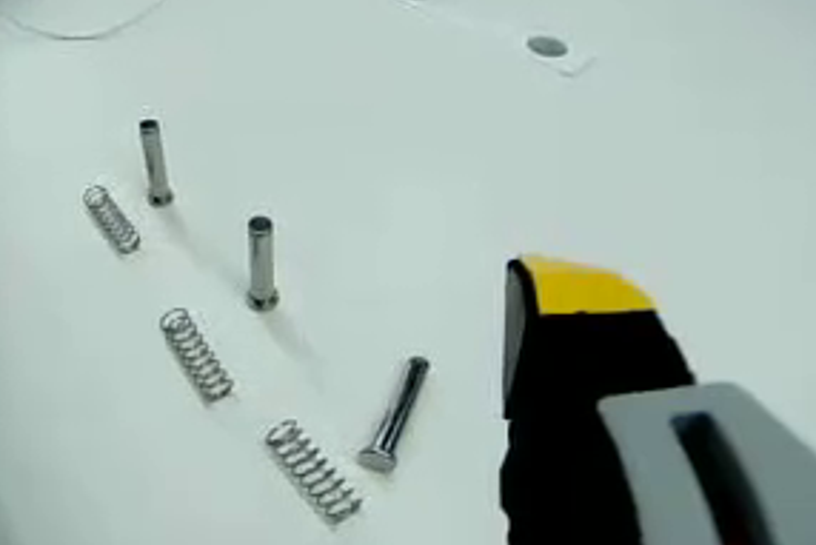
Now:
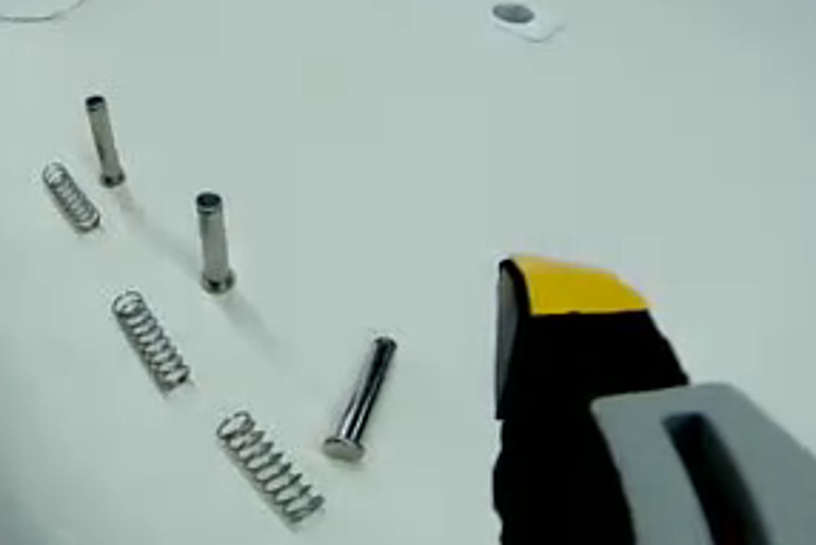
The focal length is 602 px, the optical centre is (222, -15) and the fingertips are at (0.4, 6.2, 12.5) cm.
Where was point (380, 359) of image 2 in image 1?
[414, 378]
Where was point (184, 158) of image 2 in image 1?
[229, 180]
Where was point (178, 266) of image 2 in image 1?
[223, 285]
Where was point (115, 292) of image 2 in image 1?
[162, 308]
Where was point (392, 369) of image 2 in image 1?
[425, 387]
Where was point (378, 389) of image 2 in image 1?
[411, 405]
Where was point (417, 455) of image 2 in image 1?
[446, 466]
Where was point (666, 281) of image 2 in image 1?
[690, 305]
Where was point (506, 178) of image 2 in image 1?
[535, 205]
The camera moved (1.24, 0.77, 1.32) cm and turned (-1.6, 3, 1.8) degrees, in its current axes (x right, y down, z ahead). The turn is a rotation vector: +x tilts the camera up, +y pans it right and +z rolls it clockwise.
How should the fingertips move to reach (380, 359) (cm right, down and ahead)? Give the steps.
Same point in image 1: (414, 378)
Lens distortion: too large to triangulate
Depth by eye ≈ 21.2 cm
Right of the camera ≈ 6.7 cm
Down from the camera ≈ 15.8 cm
Offset = (right, down, depth) - fingertips = (6.7, 15.8, 21.2) - (0.4, 6.2, 12.5) = (6.3, 9.6, 8.7) cm
Between the fingers? no
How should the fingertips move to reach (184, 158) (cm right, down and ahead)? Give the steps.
Same point in image 1: (229, 180)
Lens distortion: too large to triangulate
Depth by eye ≈ 36.6 cm
Right of the camera ≈ -2.4 cm
Down from the camera ≈ 10.9 cm
Offset = (right, down, depth) - fingertips = (-2.4, 10.9, 36.6) - (0.4, 6.2, 12.5) = (-2.8, 4.7, 24.1) cm
Between the fingers? no
